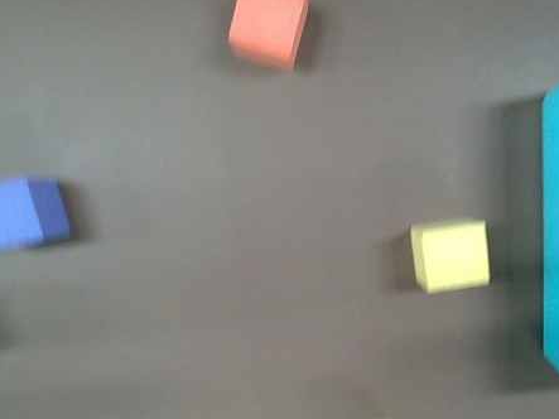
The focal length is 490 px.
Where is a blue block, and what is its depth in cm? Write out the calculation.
Position in the image: (17, 212)
Edge pixels: (11, 178), (24, 246)
Apparent size = sqrt((24 - 11)^2 + (246 - 178)^2) = 69 px
True size: about 6.7 cm
Distance from the camera = focal length * true size / apparent size = 490 * 6.7 / 69 = 47.6 cm
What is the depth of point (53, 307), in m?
0.56
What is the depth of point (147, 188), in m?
0.53
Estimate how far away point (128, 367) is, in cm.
57.2
